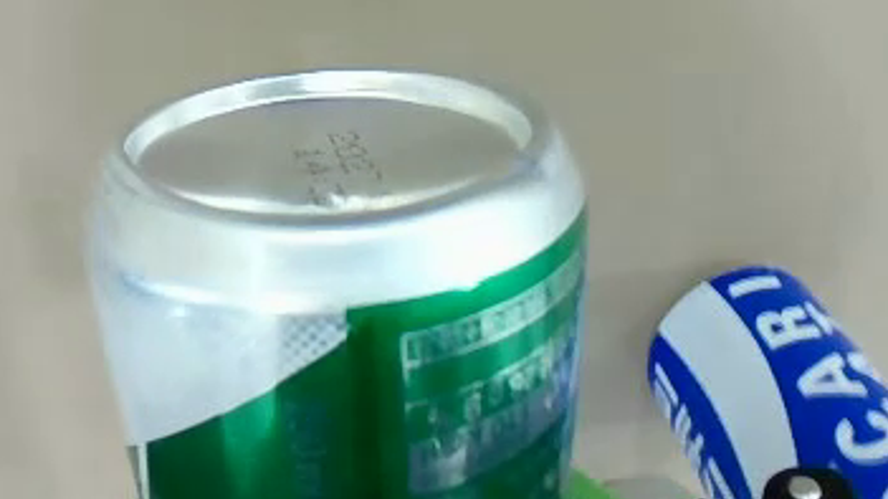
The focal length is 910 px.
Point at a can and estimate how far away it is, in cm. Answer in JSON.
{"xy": [340, 254], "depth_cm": 8.3}
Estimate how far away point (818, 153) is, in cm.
22.7
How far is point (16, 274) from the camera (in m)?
0.21
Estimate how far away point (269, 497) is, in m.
0.09
